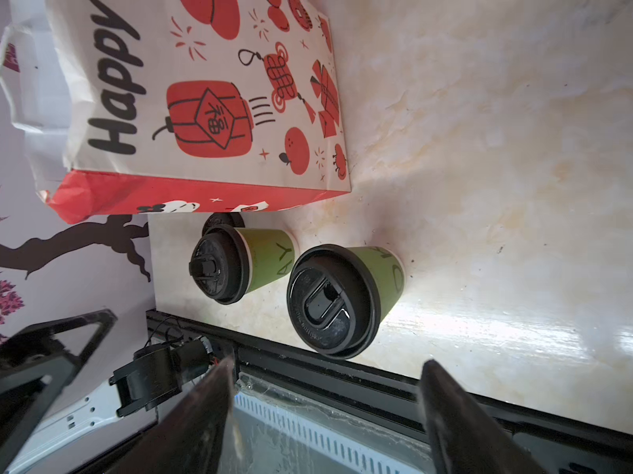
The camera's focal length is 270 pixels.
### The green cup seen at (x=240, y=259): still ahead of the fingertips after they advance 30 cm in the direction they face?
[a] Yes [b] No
[b]

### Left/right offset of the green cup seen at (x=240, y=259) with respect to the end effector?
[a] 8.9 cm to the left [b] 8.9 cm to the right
[a]

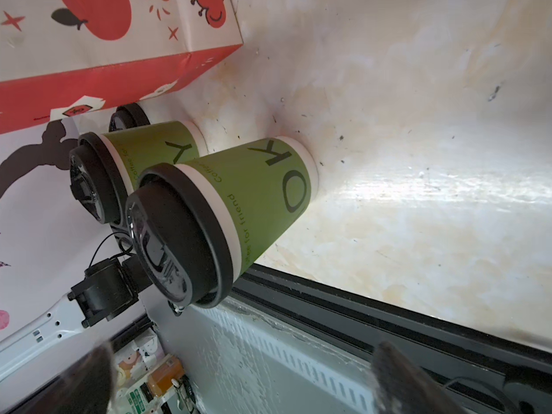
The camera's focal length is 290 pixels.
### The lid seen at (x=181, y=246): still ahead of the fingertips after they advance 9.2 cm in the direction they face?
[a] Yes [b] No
[b]

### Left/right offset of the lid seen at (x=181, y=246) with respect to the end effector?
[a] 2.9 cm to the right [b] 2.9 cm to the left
[b]

